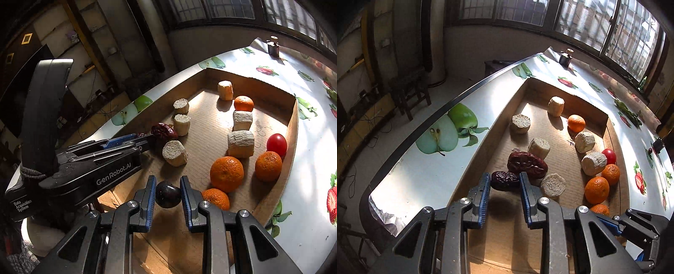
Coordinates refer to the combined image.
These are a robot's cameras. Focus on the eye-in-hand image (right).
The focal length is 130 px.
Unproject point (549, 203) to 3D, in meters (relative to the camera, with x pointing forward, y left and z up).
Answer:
(0.074, -0.029, -0.040)

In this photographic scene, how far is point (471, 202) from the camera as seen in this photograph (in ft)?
0.25

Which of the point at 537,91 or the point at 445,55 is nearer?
the point at 537,91

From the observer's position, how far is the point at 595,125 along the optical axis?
233 mm

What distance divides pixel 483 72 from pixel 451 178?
1642 millimetres

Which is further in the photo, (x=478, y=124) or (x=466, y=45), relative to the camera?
(x=466, y=45)

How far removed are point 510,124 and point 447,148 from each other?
0.296ft

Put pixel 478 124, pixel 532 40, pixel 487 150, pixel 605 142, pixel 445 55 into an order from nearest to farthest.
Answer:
pixel 487 150 → pixel 478 124 → pixel 605 142 → pixel 532 40 → pixel 445 55

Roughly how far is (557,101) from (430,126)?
7.84 inches

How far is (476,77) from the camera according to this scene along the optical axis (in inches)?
61.44

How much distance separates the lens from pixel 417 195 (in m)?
0.10

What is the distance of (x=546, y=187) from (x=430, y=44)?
1735mm

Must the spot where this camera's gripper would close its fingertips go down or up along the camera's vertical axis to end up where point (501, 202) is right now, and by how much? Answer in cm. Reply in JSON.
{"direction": "down", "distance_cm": 2.7}

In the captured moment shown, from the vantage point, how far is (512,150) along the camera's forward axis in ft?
0.53

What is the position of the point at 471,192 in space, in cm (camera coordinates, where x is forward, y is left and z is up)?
(8.9, 2.5, -3.8)

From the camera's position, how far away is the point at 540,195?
0.09 meters

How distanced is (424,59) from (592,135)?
1823mm

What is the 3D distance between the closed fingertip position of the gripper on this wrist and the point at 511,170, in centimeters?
0.9

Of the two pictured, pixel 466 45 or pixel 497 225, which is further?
pixel 466 45

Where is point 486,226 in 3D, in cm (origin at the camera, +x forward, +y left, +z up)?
(10.5, 1.8, -8.2)

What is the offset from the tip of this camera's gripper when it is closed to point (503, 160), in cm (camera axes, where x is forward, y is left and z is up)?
(2.2, 0.2, 1.3)

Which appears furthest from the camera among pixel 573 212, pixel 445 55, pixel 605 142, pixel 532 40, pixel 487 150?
pixel 445 55

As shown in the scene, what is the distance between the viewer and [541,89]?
0.24 m

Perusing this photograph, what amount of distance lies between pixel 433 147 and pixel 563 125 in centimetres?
20.3

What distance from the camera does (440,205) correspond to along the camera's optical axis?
0.11 meters

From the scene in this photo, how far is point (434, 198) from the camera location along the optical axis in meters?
0.11

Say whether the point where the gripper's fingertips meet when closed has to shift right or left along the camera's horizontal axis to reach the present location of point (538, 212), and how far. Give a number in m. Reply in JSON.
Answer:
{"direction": "right", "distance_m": 0.021}
